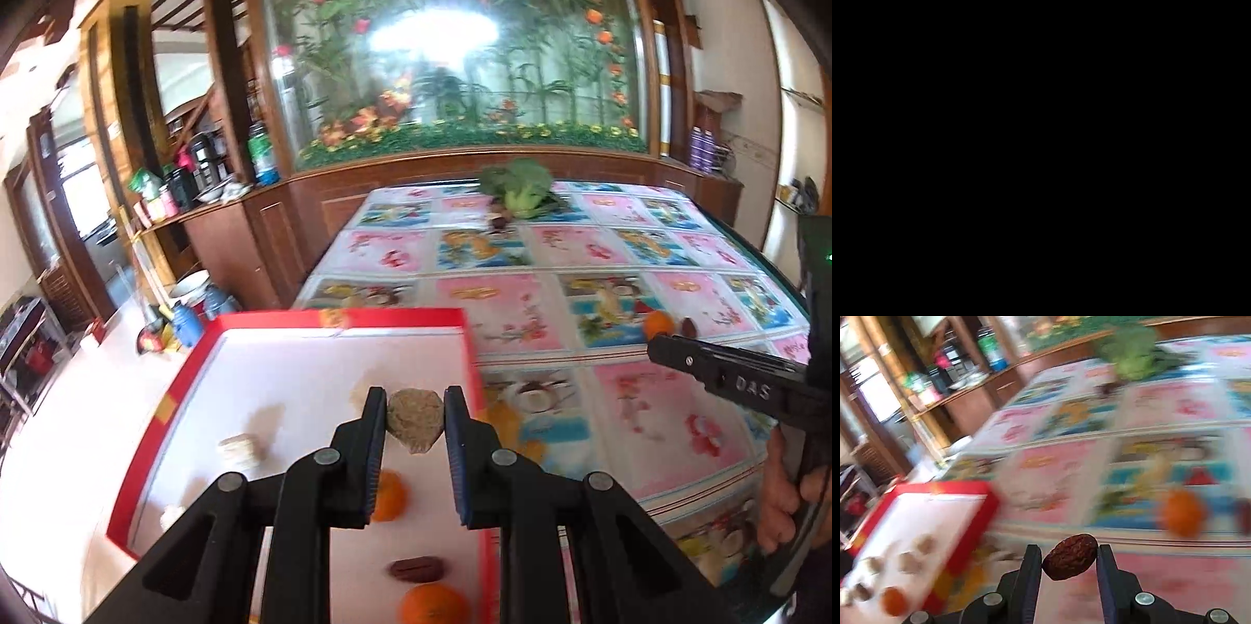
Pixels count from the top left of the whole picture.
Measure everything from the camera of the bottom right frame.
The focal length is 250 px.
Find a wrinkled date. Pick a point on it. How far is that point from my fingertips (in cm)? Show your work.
Where the fingertips would meet: at (1070, 555), depth: about 12.9 cm
Wrinkled date: at (1070, 562), depth: about 11.6 cm
Ahead = object depth - fingertip depth = 11.6 - 12.9 = -1.3 cm
Right of the fingertips: about 0.0 cm
Down from the fingertips: about 0.0 cm
Straight-line distance = sqrt(ahead^2 + right^2 + down^2) = sqrt((-1.3)^2 + 0.0^2 + 0.0^2) = 1.3 cm
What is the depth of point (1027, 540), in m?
0.23
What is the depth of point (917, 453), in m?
3.48
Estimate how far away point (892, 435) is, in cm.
292.9
